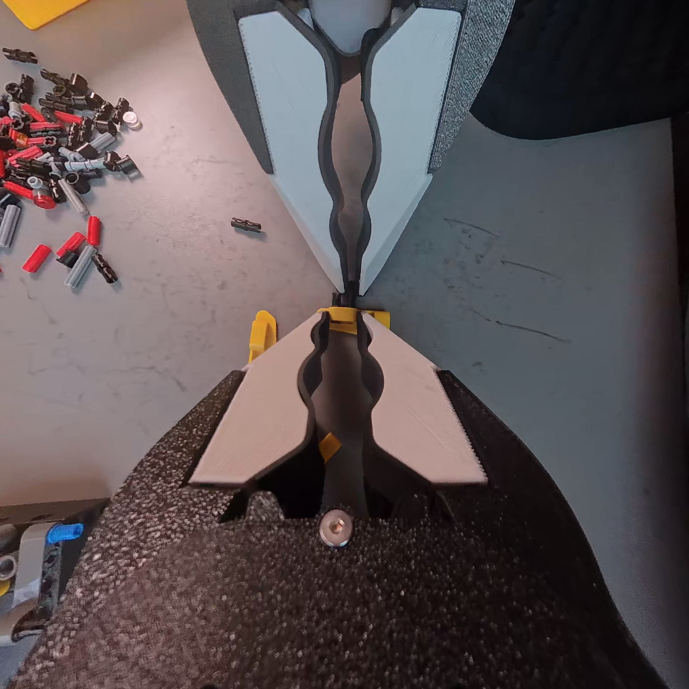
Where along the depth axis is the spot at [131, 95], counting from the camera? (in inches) approx. 7.0 inches
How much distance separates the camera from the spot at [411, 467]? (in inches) approx. 2.6 inches
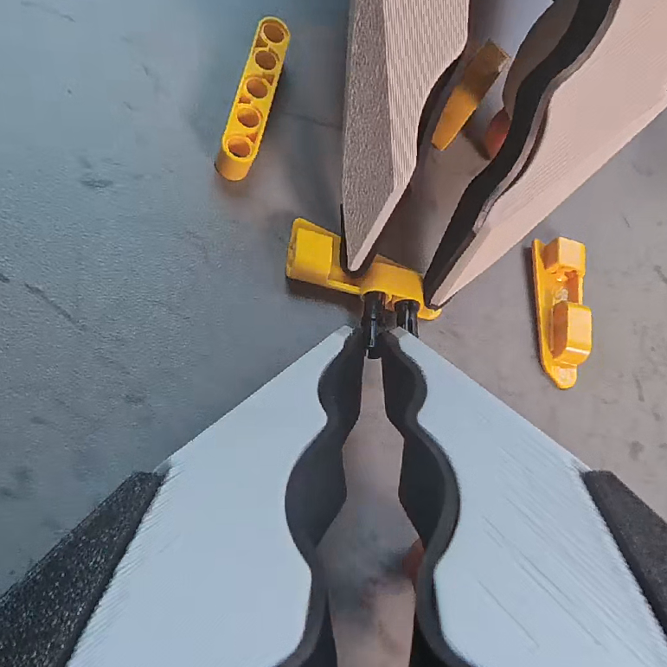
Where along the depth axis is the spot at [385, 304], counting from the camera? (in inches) approx. 6.3 inches
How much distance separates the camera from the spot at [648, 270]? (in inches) approx. 7.9 inches
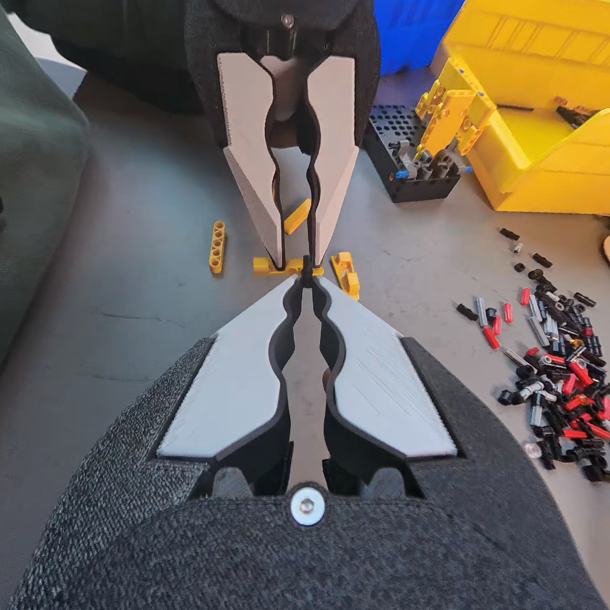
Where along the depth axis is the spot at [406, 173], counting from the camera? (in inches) approx. 9.7 inches
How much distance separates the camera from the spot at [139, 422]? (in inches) approx. 2.8 inches
